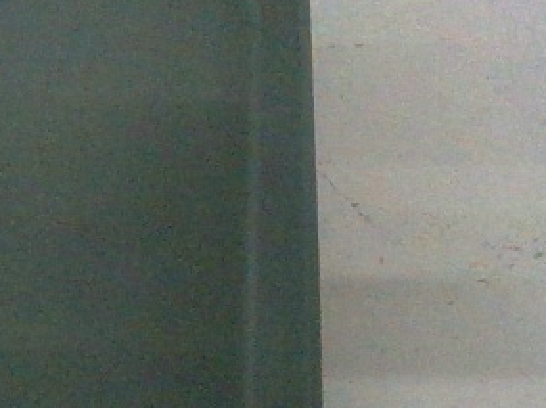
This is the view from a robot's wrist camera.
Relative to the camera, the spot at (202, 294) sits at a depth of 128 mm.
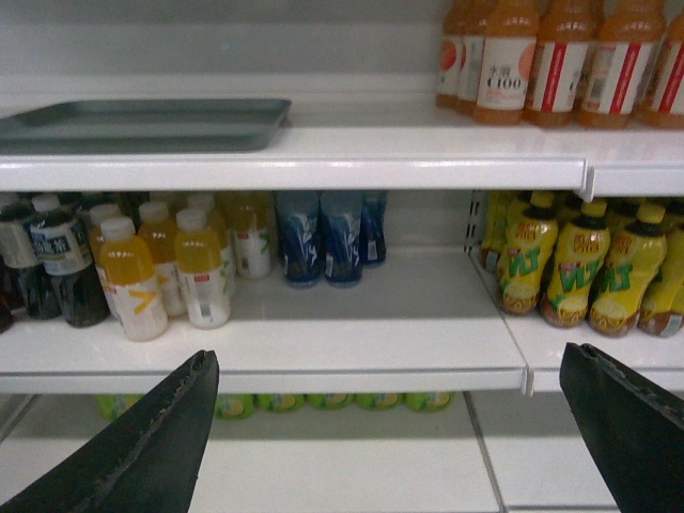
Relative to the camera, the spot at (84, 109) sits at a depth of 636 mm.
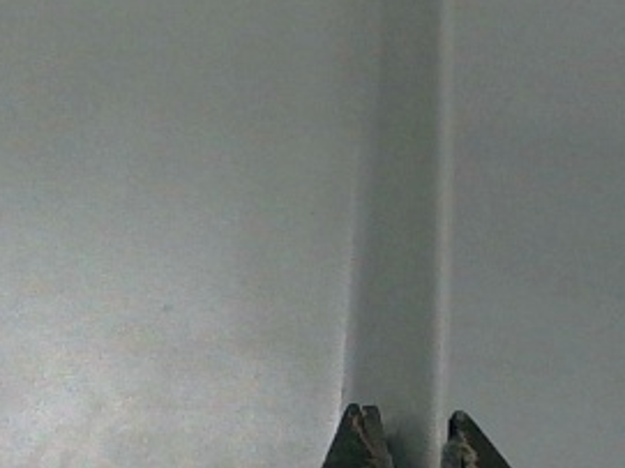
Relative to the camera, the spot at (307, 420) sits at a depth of 106 mm.
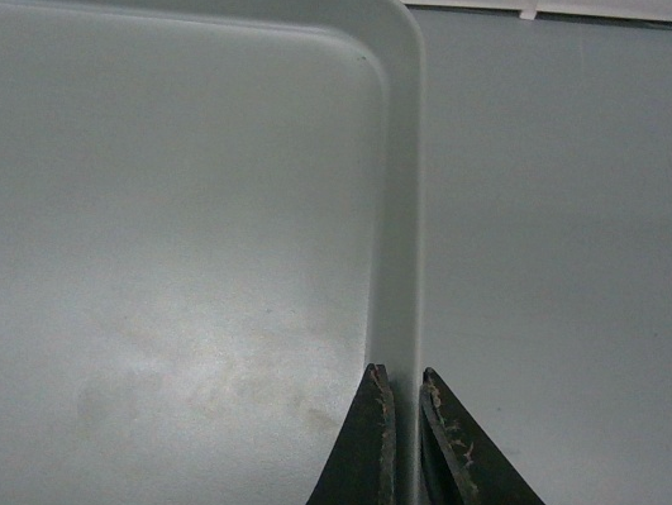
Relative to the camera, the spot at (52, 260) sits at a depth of 116 mm.
